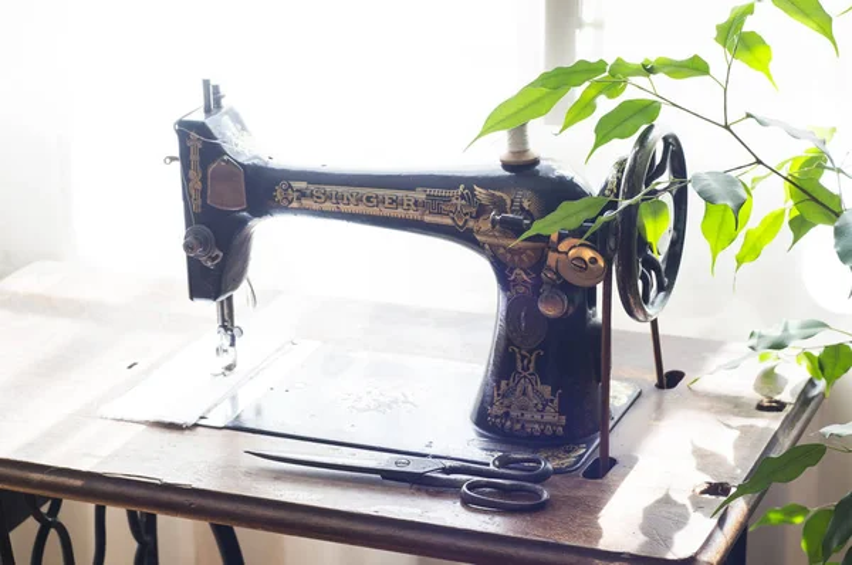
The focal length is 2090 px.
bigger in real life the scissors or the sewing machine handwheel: the scissors
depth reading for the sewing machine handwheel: 1.43 m
